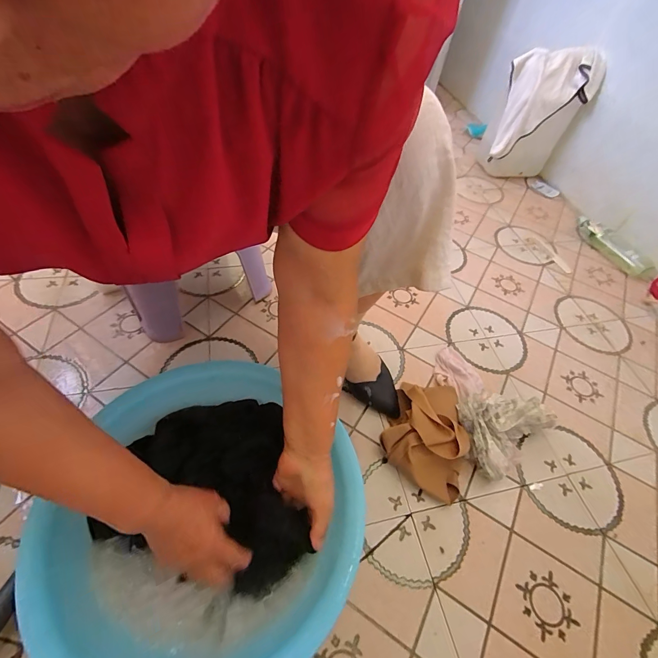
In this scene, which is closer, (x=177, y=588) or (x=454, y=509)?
(x=177, y=588)

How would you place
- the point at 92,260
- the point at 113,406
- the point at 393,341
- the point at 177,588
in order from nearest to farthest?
the point at 92,260, the point at 177,588, the point at 113,406, the point at 393,341

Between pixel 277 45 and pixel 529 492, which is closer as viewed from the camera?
pixel 277 45

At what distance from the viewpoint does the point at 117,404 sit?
0.496m

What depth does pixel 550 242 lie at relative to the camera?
1009mm

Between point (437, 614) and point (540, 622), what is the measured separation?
0.141 meters

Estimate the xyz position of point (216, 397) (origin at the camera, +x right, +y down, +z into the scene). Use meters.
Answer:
(-0.179, 0.109, 0.548)

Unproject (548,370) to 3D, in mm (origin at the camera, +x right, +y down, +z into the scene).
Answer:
(463, 88, 727)

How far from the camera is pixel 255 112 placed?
0.619 ft

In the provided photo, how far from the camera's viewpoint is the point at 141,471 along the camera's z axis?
0.359 meters

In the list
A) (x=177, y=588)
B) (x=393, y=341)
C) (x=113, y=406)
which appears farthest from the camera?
(x=393, y=341)

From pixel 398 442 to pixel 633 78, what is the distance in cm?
127.3

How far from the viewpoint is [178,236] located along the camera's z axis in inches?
9.35

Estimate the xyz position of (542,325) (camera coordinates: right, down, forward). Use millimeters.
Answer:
(502, -9, 810)

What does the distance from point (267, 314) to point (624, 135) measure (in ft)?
4.130

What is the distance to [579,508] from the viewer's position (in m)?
0.567

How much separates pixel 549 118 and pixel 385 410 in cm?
112.7

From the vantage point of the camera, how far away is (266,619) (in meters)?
0.402

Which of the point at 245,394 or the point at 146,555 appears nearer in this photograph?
the point at 146,555

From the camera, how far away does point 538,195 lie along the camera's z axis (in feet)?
3.776

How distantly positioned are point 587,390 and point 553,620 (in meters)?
0.426

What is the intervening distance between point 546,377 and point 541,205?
2.208ft

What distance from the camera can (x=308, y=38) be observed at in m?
0.166
